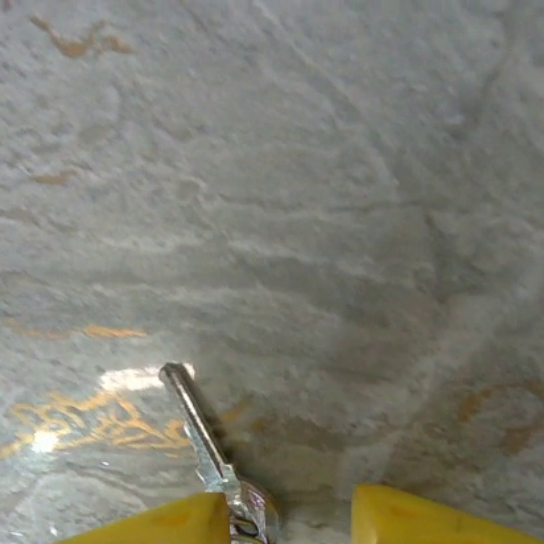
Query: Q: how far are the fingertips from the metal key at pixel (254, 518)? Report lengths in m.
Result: about 0.009 m
